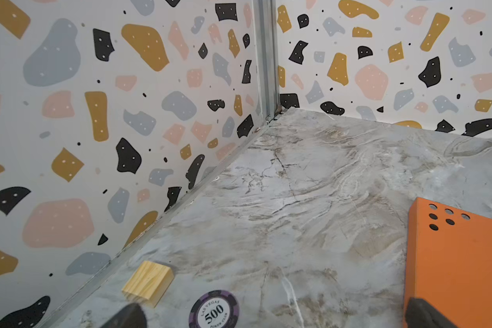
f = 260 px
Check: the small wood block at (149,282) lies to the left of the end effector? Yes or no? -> Yes.
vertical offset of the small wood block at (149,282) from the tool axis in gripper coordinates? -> 98 millimeters down.
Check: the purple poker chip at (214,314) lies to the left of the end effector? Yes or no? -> Yes.
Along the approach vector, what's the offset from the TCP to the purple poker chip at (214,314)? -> About 82 millimeters.
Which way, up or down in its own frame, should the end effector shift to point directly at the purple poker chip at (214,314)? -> Down.
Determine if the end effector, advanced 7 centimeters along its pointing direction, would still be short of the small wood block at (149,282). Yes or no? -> Yes.
